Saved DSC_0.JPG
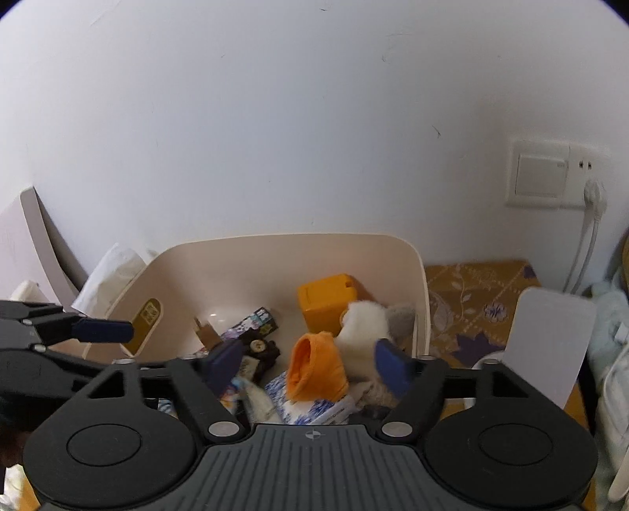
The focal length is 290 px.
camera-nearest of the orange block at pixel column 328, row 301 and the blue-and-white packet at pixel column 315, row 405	The blue-and-white packet.
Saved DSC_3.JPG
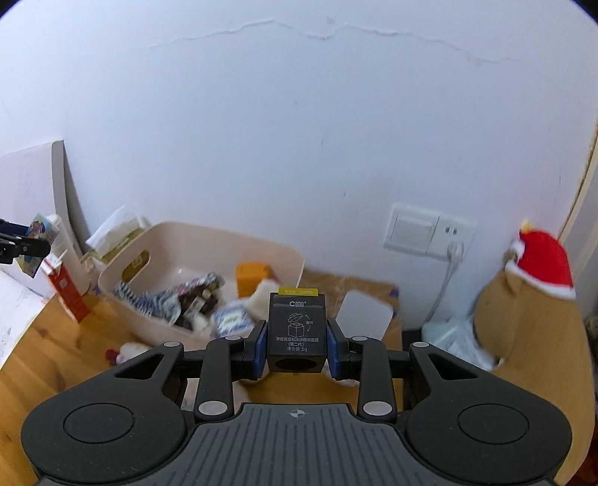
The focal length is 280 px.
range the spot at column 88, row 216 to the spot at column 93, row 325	0.384 m.
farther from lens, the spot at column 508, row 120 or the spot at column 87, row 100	The spot at column 87, row 100.
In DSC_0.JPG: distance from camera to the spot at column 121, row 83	0.264 m.
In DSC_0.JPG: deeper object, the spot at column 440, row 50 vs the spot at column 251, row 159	The spot at column 251, row 159.
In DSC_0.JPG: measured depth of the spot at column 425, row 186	0.310 m.
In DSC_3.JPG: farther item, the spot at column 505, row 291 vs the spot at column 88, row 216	The spot at column 88, row 216.
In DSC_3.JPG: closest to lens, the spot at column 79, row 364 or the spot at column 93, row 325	The spot at column 79, row 364.
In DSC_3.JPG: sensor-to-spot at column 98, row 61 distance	0.372 m.
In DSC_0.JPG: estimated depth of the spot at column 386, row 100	0.253 m.
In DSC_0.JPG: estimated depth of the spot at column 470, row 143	0.261 m.
